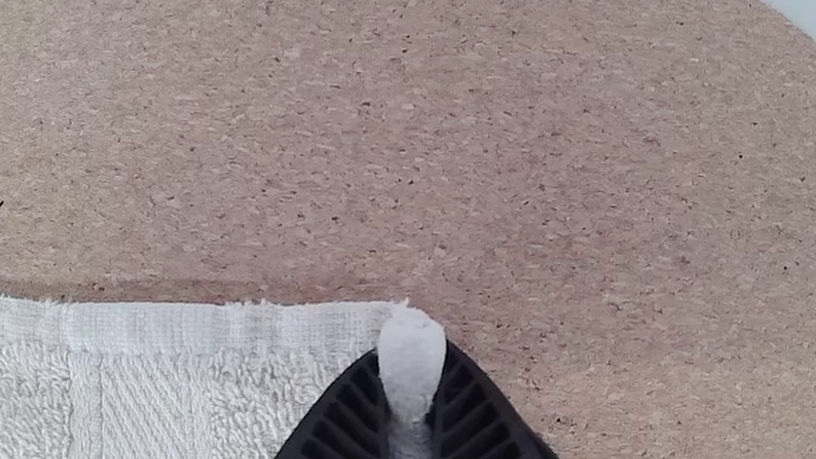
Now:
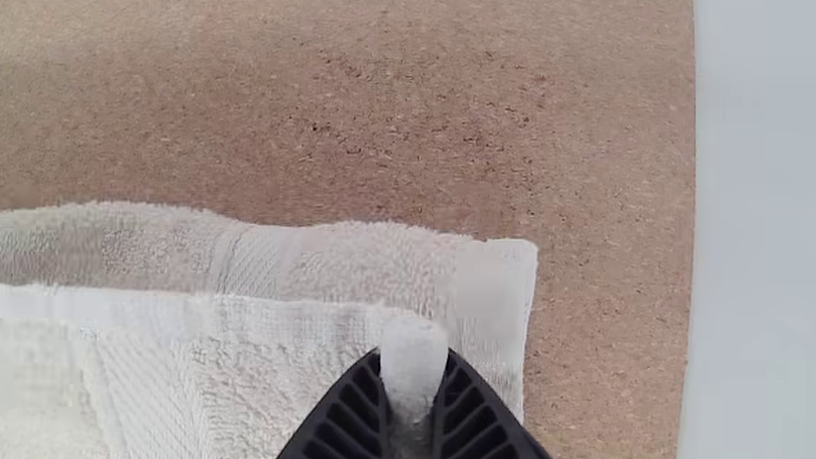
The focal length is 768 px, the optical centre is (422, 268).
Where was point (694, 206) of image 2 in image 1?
out of view
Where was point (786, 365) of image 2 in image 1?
out of view
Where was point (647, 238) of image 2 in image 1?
out of view
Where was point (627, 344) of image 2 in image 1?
out of view
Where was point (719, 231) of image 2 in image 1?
out of view
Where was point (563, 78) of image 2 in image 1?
out of view
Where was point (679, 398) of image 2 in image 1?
out of view
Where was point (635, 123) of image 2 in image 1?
out of view
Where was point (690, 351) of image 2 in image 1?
out of view
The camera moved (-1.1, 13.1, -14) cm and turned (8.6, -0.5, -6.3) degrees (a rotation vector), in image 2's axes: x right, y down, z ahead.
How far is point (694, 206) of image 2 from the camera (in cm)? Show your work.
Same point in image 1: out of view, so can't triangulate
Estimated depth ≈ 24.5 cm
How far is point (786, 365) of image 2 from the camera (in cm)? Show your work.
Same point in image 1: out of view, so can't triangulate
Estimated depth ≈ 23.3 cm
